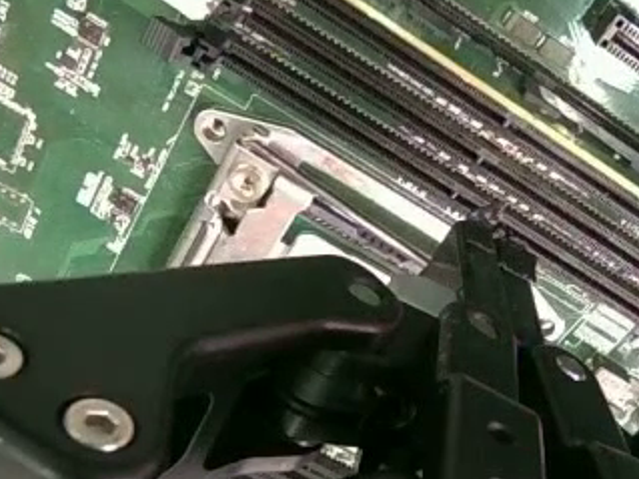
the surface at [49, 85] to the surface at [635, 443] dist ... 15 cm.
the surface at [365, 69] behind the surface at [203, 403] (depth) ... 8 cm.
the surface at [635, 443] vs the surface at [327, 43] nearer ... The surface at [635, 443].
